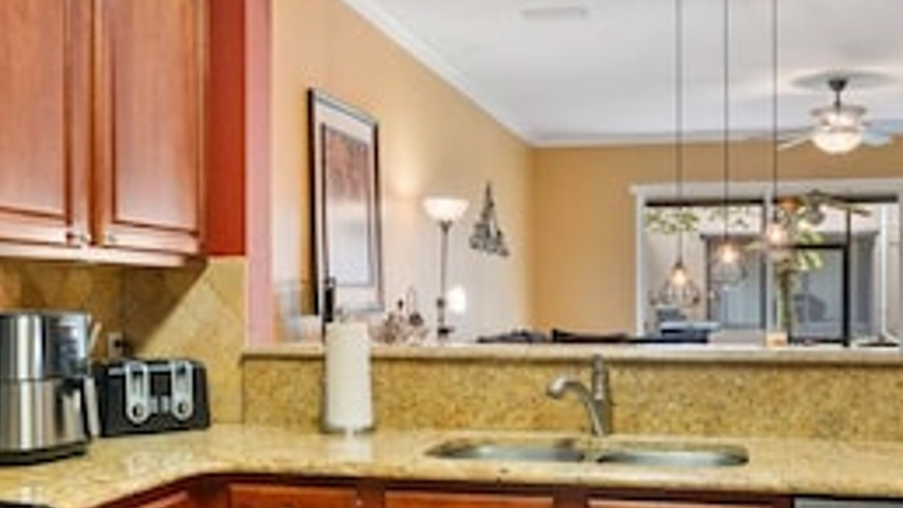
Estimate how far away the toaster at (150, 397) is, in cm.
284.8
